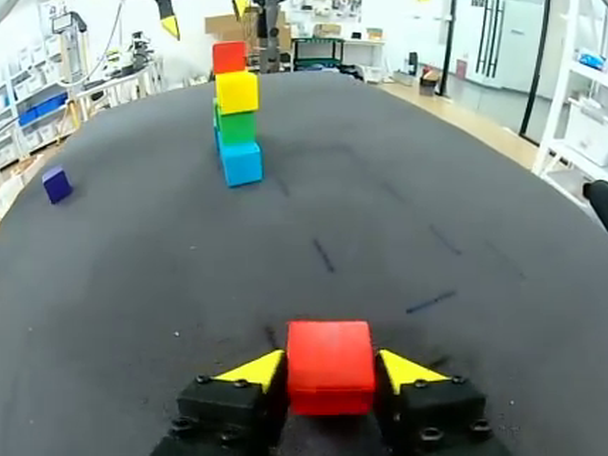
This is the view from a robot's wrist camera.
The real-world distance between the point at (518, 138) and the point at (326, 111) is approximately 342 cm.
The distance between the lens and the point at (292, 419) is 10 cm.
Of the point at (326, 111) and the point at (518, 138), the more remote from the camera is the point at (518, 138).
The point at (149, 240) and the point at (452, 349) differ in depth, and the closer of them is the point at (452, 349).
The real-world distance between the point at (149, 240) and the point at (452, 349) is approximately 21 cm.
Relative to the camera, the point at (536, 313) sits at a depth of 13 cm.
